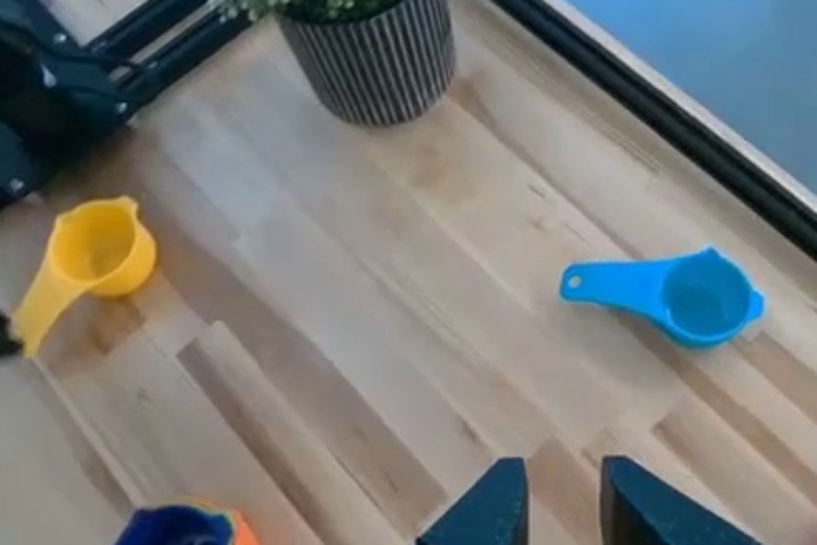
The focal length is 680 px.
Do I correct left or right to get aligned with the light blue cup at pixel <690, 292>?
right

Forward gap along the tool axis between gripper tips and the light blue cup at pixel <690, 292> in mm? Leave out the unit.
381

